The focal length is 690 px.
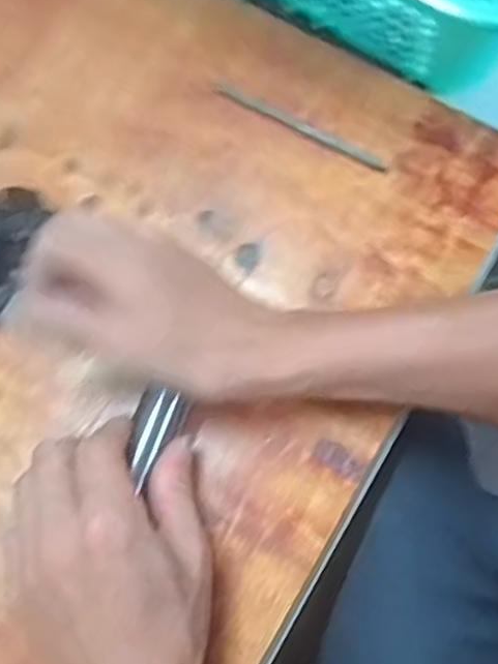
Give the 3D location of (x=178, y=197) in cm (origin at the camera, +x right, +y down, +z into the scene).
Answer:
(-4.1, -7.8, 42.1)

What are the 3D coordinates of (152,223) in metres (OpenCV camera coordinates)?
(-0.055, -0.062, 0.416)

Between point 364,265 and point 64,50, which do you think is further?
point 64,50

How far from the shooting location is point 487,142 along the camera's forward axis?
16.58 inches

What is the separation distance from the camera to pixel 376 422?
0.371 meters

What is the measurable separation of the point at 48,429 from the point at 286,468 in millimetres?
132

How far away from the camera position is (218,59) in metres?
0.443

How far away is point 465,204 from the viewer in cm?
40.8

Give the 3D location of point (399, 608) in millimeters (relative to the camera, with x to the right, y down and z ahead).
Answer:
(89, 164, 390)

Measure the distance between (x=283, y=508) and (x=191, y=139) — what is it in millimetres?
226

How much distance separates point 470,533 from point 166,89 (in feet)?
1.086

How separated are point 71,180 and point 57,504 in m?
0.203

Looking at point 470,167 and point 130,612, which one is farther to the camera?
point 470,167

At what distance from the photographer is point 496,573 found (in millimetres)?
419

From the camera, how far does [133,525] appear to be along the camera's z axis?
0.961ft

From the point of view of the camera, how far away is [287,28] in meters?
0.448

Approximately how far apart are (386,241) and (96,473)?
0.690ft

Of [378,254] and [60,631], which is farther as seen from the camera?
[378,254]

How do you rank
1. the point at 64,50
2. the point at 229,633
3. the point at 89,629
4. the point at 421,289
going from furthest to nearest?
the point at 64,50
the point at 421,289
the point at 229,633
the point at 89,629

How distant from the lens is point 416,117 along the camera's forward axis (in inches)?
16.90

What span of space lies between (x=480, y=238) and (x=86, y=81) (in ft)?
0.843

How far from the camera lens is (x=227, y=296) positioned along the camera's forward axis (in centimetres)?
35.3

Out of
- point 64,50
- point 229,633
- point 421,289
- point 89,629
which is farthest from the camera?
point 64,50
